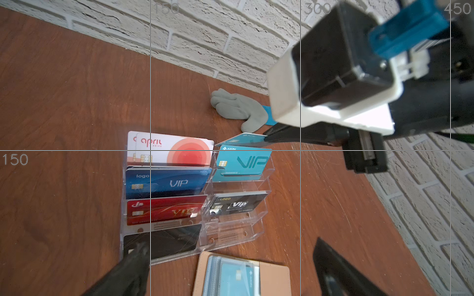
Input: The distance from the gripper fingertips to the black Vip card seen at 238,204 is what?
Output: It measures 16.0 centimetres.
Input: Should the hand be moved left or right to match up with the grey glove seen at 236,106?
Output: Should be right.
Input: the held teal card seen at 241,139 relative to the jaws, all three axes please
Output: To get to the held teal card seen at 241,139: 1.3 centimetres right, 0.8 centimetres up and 13.4 centimetres forward.
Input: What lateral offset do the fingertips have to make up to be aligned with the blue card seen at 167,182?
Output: 7.5 centimetres left.
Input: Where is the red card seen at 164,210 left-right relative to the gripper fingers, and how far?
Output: Roughly 8.0 centimetres left.
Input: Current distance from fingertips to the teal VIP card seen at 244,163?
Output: 15.9 centimetres away.
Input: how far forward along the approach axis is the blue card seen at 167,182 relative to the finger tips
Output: Approximately 9.9 centimetres.
